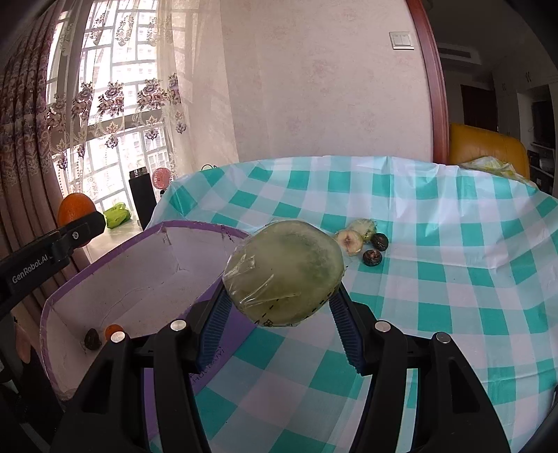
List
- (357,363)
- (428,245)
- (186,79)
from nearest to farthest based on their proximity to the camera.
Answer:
1. (357,363)
2. (428,245)
3. (186,79)

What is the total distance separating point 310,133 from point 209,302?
0.966 metres

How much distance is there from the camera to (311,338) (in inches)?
10.01

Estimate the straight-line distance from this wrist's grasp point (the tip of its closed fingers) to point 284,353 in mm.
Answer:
159

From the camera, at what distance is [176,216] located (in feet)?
1.420

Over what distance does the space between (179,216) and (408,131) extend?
837 millimetres

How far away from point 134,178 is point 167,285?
30.5 centimetres

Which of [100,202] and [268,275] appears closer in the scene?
[268,275]

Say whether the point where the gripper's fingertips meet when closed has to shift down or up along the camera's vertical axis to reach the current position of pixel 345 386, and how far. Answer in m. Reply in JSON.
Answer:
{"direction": "down", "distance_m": 0.133}

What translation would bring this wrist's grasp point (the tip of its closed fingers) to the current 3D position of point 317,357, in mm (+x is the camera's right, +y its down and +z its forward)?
(44, 116, 96)

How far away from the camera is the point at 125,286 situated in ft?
1.061

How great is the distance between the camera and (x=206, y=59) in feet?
2.412

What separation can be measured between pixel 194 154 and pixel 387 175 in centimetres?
99.3

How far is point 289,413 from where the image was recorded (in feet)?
0.534

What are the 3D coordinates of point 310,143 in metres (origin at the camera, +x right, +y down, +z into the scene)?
(0.137, -0.409, 0.934)

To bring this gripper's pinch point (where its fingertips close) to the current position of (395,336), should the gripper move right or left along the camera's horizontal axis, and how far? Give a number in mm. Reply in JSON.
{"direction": "right", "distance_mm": 41}

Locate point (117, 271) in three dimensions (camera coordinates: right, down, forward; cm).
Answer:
(-30.2, 7.4, 31.0)

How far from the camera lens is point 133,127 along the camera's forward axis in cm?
84.3

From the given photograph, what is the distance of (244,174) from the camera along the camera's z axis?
579 millimetres

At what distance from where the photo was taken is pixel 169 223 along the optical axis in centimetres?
38.0

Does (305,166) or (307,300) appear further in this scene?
(305,166)

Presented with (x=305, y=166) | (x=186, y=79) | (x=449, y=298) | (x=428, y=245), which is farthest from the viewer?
(x=186, y=79)

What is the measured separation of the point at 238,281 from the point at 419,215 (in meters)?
0.463

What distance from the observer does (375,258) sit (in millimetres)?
361

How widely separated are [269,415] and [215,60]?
3.797ft

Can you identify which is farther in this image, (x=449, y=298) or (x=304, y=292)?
(x=449, y=298)

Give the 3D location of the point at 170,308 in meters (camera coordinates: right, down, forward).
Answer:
(-0.195, 0.137, 0.327)
